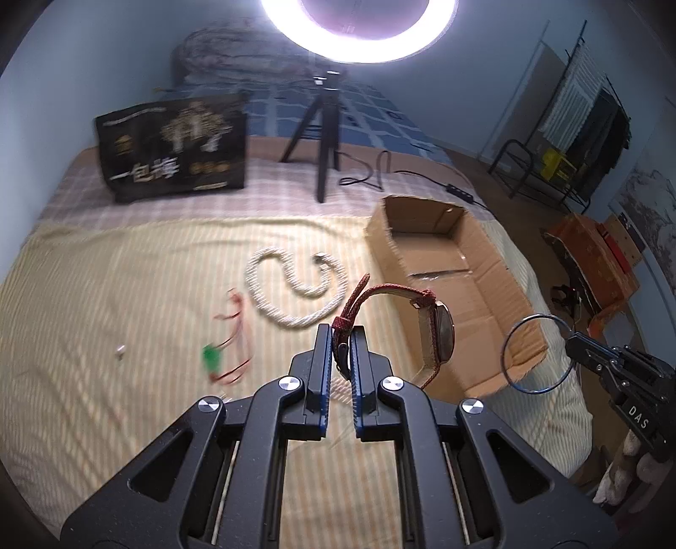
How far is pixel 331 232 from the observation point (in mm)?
349

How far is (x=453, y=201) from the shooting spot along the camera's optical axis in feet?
1.695

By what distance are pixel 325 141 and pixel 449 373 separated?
0.342 metres

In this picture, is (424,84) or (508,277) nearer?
(508,277)

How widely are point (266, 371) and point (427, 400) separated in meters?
0.188

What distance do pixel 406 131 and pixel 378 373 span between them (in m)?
0.918

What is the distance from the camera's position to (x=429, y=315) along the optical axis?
0.394 ft

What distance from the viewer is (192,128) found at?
0.898 feet

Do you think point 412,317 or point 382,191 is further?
point 382,191

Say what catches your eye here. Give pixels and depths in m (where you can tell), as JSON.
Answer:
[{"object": "red-strapped watch", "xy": [440, 334], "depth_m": 0.118}, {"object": "bed", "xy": [106, 296]}]

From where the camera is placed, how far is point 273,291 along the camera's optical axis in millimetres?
276

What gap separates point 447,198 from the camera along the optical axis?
1.690ft

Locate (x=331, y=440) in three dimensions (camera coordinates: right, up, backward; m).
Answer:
(-0.006, -0.154, -0.194)

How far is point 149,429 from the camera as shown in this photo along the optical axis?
151mm

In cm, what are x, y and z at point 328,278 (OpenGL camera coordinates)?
(-1.1, -1.4, -30.3)

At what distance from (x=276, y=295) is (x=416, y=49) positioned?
38.8cm

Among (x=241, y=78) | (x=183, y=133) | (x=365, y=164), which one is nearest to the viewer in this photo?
(x=183, y=133)

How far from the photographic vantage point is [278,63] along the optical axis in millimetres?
793
